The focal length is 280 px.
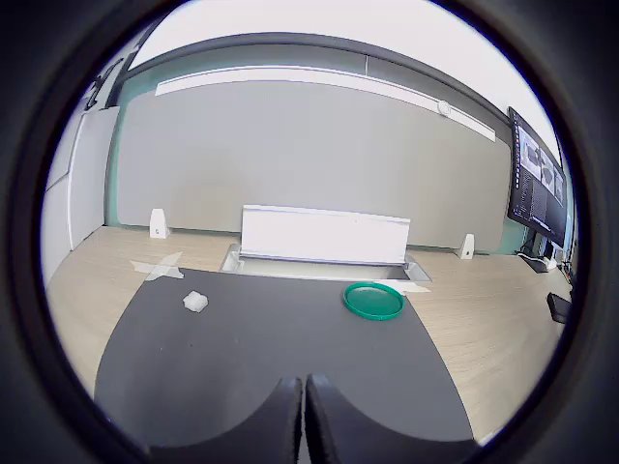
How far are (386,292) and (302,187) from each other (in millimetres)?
233

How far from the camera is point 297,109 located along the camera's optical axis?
0.43 m

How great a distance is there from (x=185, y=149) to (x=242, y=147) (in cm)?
11.9

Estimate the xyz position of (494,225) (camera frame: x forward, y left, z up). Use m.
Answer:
(0.532, -0.466, 0.036)

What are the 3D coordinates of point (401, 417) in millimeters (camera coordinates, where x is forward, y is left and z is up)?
(173, -81, -160)

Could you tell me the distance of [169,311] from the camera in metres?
0.28

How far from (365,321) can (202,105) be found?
45.5 cm

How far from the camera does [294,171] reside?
1.545 ft

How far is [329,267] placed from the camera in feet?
1.58

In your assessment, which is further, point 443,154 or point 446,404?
point 443,154

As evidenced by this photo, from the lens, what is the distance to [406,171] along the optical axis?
1.572ft

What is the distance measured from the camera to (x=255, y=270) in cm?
44.7

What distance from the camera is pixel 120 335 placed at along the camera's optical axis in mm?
206

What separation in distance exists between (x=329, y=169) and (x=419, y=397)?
40.0 cm

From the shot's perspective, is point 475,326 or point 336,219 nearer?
point 475,326

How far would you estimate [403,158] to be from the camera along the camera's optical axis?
0.47 metres

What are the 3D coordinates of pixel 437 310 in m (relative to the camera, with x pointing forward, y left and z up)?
(0.347, -0.183, -0.104)

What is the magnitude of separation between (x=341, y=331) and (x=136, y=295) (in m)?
0.28

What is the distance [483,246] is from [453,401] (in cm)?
49.2

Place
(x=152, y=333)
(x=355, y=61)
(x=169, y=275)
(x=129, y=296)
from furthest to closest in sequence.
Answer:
(x=355, y=61) > (x=169, y=275) > (x=129, y=296) > (x=152, y=333)

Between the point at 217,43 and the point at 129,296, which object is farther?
the point at 217,43

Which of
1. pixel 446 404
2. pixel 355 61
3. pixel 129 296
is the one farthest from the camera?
pixel 355 61

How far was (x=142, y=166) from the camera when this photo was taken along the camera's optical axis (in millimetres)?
438
